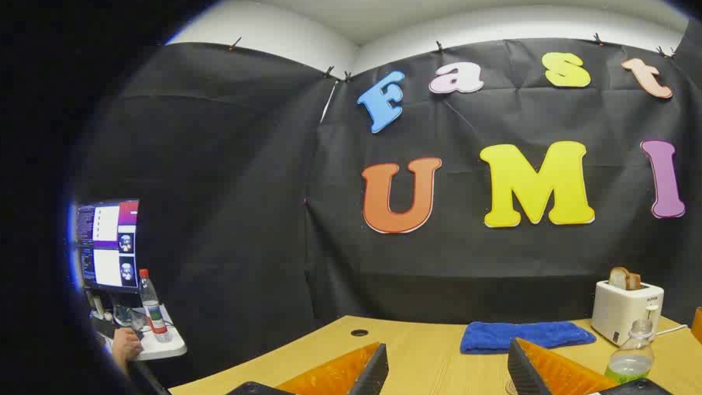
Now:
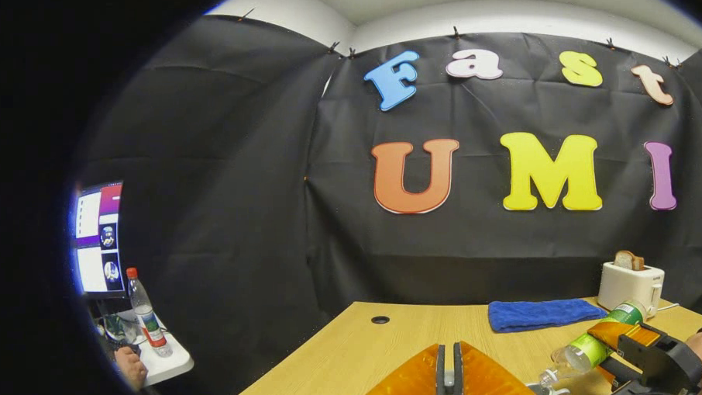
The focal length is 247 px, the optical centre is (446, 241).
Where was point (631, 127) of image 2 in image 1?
[626, 127]
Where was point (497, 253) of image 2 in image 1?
[479, 271]
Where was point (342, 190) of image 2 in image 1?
[336, 211]
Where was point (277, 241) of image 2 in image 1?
[276, 258]
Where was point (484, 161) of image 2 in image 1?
[466, 177]
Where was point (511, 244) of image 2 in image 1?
[493, 262]
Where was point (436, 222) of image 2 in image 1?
[420, 241]
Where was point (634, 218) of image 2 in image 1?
[635, 229]
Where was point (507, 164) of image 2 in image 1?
[488, 179]
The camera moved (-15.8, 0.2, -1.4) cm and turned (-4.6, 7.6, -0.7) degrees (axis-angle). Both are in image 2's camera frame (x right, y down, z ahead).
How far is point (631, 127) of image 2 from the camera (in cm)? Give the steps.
In image 1: (626, 127)
Lens distortion: too large to triangulate
Depth ≈ 64.2 cm
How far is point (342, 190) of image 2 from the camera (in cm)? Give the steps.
In image 1: (336, 211)
Lens distortion: too large to triangulate
Depth ≈ 79.9 cm
